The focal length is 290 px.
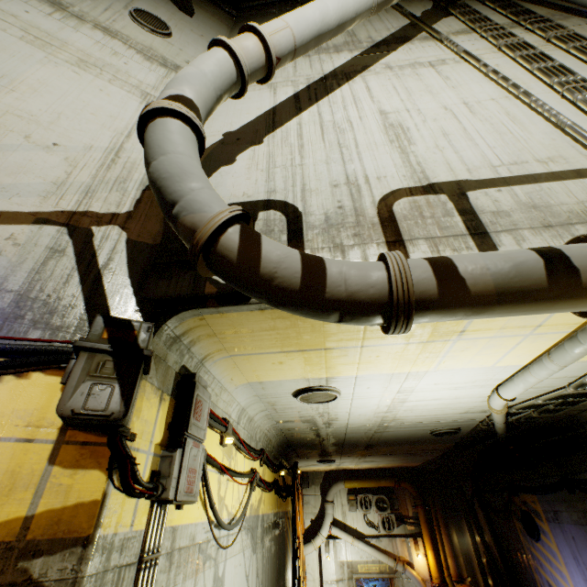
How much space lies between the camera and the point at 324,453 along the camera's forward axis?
38.3 ft

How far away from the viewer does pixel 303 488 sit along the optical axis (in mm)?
17016

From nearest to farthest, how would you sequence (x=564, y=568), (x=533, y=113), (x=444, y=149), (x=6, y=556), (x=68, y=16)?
(x=6, y=556), (x=444, y=149), (x=533, y=113), (x=68, y=16), (x=564, y=568)

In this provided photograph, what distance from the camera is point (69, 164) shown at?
3420 mm

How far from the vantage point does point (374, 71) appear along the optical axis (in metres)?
5.70

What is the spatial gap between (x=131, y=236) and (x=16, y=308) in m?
1.27

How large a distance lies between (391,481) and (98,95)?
774 inches

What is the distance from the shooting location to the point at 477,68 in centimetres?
530

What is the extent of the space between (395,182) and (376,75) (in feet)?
11.1

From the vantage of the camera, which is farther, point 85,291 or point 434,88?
point 434,88

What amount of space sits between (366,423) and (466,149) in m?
6.33

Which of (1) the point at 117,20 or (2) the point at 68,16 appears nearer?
(2) the point at 68,16

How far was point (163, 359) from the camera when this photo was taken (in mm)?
3004

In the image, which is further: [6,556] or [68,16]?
[68,16]

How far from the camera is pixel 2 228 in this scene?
8.86 ft

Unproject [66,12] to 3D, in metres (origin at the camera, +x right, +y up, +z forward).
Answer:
(-3.87, 4.80, 5.01)

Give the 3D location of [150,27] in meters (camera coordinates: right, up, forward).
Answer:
(-2.93, 5.45, 6.02)

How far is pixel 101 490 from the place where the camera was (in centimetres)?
210

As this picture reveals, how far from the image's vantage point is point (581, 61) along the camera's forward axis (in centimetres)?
500

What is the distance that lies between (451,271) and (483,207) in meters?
1.71

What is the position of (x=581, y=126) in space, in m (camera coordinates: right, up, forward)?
(3.85, 2.23, 3.92)

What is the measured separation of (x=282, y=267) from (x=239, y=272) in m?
0.34

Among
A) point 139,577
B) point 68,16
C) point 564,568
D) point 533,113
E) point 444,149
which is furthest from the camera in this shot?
point 564,568
